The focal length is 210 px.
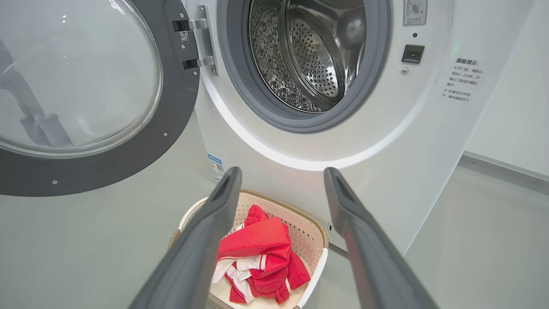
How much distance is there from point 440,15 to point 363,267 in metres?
0.288

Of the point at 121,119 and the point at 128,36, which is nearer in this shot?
the point at 128,36

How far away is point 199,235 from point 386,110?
0.318 metres

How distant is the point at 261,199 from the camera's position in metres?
0.498

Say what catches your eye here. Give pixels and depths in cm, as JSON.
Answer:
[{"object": "clothes", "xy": [257, 257], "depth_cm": 43.1}, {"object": "steel drum", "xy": [309, 56], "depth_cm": 71.5}]

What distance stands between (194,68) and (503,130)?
946 mm

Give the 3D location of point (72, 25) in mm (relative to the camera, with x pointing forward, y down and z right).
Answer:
(298, -188, -299)

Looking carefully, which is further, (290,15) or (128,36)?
(290,15)

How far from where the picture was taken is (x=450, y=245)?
21.15 inches

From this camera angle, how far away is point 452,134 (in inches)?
10.18

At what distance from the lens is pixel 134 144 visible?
0.433m

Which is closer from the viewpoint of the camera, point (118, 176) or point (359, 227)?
point (359, 227)

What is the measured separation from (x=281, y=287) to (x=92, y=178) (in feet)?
1.420

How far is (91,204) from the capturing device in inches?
26.70

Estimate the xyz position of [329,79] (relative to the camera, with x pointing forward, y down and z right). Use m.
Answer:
(0.709, -0.244, 0.188)

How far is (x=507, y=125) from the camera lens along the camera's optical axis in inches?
25.25

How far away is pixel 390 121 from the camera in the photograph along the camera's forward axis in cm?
31.0

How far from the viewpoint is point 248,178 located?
1.929 feet
